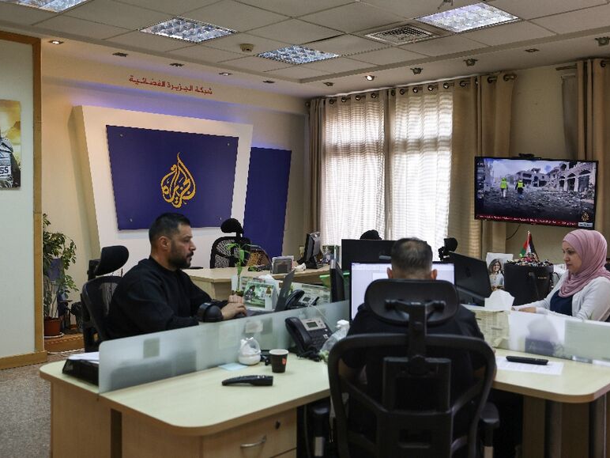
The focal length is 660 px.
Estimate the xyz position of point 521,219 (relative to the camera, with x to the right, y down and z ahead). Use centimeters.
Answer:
(228, -10, 700)

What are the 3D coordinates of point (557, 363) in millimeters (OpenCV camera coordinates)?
(1175, 625, 3088)

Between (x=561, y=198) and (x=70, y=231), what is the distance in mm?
5186

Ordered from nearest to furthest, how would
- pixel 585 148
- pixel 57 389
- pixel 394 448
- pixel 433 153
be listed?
pixel 394 448
pixel 57 389
pixel 585 148
pixel 433 153

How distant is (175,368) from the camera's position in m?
2.81

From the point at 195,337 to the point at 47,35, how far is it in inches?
162

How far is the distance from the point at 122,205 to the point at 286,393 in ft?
17.2

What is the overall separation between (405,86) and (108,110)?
3.62 meters

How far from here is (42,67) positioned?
676cm

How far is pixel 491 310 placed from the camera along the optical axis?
339cm

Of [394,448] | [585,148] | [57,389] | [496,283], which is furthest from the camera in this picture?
[585,148]

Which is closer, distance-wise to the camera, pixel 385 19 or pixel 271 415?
pixel 271 415

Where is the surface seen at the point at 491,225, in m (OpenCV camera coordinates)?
(2.09, -0.04, 7.42)

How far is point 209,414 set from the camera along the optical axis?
2.33 meters

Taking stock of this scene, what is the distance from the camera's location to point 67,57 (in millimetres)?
6886

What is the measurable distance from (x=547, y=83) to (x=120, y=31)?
4.48 meters

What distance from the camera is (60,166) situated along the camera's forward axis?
7.08 meters

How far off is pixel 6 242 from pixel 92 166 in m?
1.53

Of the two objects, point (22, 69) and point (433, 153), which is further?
point (433, 153)

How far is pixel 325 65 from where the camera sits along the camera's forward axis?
726cm

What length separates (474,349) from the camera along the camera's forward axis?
2.18m

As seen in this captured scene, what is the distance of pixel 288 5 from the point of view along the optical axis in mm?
5026

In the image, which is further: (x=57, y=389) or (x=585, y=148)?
(x=585, y=148)
